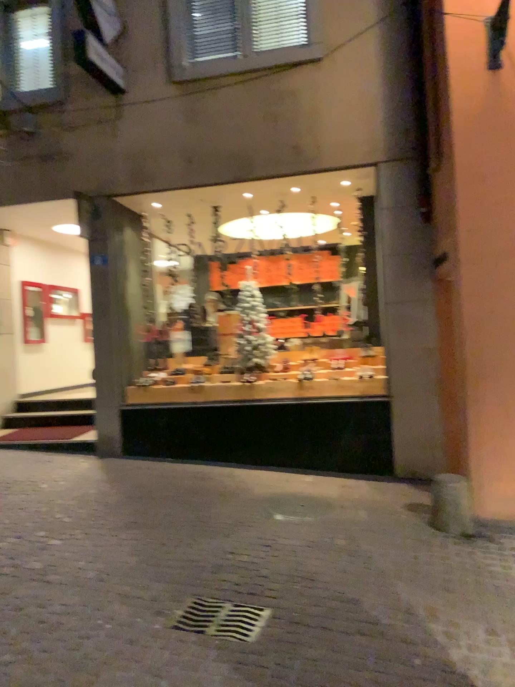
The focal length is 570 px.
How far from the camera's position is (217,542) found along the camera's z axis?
4141 mm

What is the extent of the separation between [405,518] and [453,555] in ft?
2.37

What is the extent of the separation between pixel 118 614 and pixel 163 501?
1.88 metres

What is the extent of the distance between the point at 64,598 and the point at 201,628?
0.85 m

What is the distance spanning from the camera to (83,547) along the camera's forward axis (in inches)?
157

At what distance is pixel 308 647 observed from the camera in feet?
9.27

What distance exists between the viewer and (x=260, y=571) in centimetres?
368

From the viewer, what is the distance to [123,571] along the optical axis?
3627 mm

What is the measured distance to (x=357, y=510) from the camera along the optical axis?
491 centimetres

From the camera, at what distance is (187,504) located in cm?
493

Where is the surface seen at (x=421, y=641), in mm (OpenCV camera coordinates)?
(846, 1568, 2928)

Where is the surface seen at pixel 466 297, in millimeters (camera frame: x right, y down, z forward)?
(1801, -326, 4879)

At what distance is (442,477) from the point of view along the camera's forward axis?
472 cm

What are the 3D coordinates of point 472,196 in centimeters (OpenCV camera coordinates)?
(182, -118, 482)

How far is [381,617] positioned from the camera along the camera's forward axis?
3152mm
